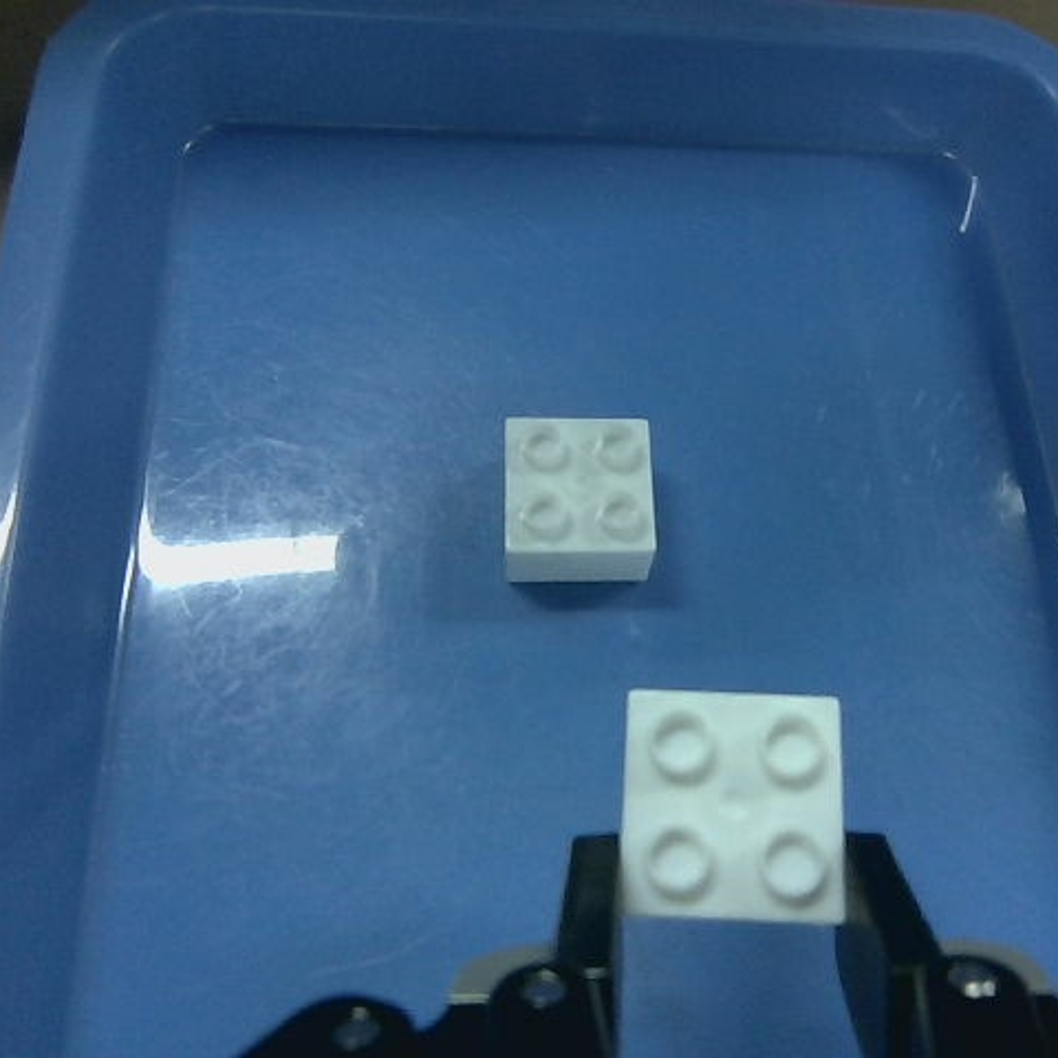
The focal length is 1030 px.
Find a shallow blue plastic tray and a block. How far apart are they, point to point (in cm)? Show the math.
Shallow blue plastic tray: pixel (278, 759), depth ≈ 21.1 cm
Block: pixel (732, 781), depth ≈ 14.8 cm
Difference in the image plane ≈ 8.9 cm
Depth difference = 21.1 - 14.8 = 6.3 cm
Distance = sqrt(difference in the image plane^2 + depth difference^2) = sqrt(8.9^2 + 6.3^2) = 10.9 cm
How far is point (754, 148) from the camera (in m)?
0.290
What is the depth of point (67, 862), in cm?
19.5
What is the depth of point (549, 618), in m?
0.229
